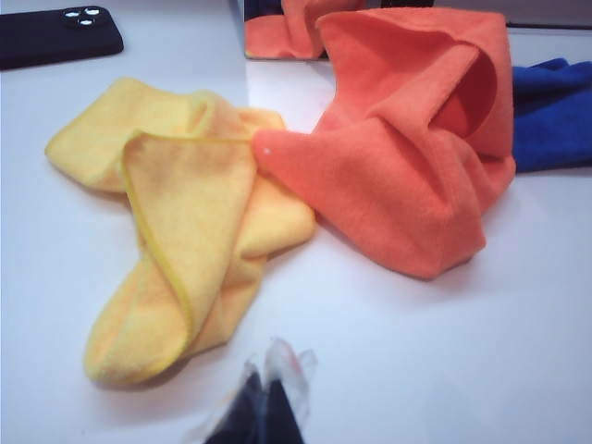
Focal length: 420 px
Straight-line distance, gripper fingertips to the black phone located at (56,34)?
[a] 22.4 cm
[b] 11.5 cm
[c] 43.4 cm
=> [c]
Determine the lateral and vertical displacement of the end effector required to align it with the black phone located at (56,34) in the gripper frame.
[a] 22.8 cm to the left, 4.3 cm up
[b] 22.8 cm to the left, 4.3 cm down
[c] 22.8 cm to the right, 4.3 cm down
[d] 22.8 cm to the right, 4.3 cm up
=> [a]
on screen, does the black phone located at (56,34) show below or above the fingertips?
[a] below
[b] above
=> [b]
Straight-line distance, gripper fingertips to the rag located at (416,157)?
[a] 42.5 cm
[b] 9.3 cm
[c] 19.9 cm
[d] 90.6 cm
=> [c]
